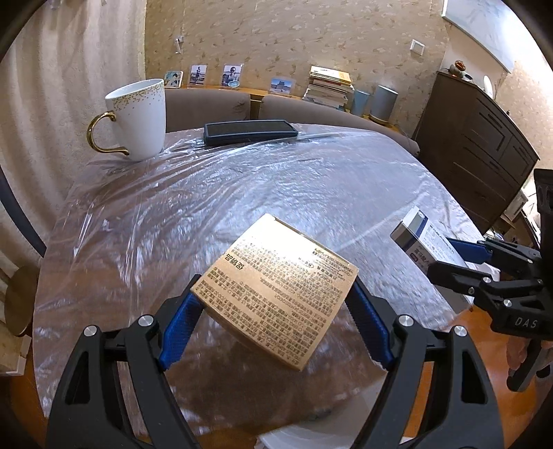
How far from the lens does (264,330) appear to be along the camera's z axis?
0.241 feet

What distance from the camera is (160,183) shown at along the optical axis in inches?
9.40

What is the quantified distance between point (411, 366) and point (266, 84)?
1.465 m

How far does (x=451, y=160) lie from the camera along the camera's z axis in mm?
789

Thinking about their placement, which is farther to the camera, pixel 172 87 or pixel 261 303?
pixel 172 87

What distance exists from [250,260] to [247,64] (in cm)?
144.5

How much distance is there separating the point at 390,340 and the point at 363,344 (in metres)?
0.106

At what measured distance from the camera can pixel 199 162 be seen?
27.5 cm

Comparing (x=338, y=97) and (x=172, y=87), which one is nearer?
(x=338, y=97)

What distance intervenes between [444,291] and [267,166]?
257 millimetres

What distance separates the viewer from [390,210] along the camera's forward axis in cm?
26.3

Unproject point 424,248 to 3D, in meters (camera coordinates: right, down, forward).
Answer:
(0.108, 0.016, 0.124)

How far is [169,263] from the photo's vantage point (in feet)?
0.567

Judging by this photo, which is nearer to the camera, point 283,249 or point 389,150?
point 283,249

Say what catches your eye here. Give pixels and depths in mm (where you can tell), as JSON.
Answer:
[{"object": "gold handle", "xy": [90, 133]}, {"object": "dark cabinet", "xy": [483, 145]}, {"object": "brown cardboard box", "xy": [276, 293], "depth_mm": 82}, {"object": "round table", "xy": [241, 193], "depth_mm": 245}, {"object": "dark phone", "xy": [249, 131], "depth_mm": 323}]

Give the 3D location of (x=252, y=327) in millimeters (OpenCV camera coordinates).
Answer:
(-8, 39, 74)

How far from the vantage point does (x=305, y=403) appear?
112 millimetres

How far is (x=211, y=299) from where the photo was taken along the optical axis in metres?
0.079
